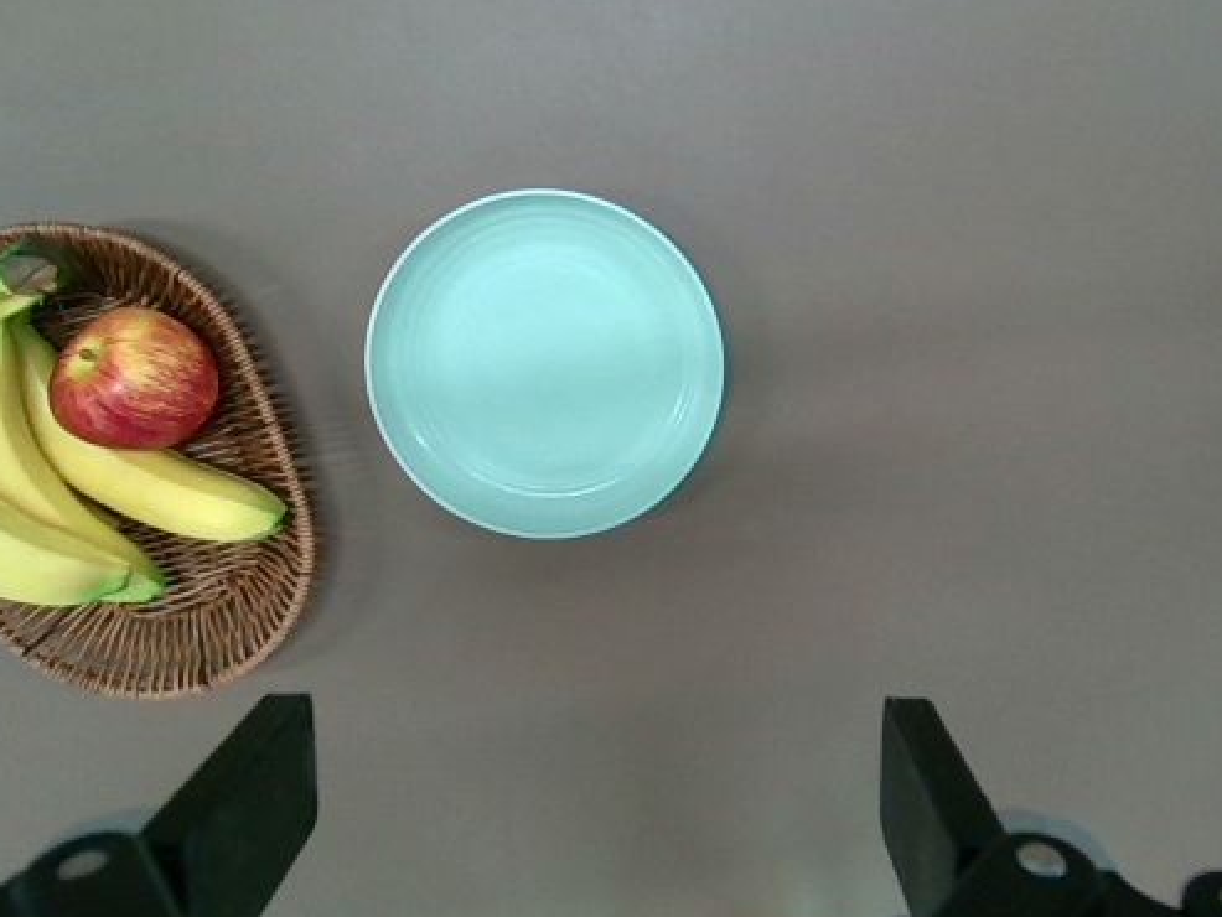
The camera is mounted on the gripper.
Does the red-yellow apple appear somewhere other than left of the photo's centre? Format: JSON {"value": "no"}
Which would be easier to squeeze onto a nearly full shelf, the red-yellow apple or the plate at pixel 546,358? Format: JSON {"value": "the red-yellow apple"}
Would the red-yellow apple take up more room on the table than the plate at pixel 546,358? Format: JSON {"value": "no"}
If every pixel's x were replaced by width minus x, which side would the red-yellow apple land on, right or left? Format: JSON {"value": "right"}
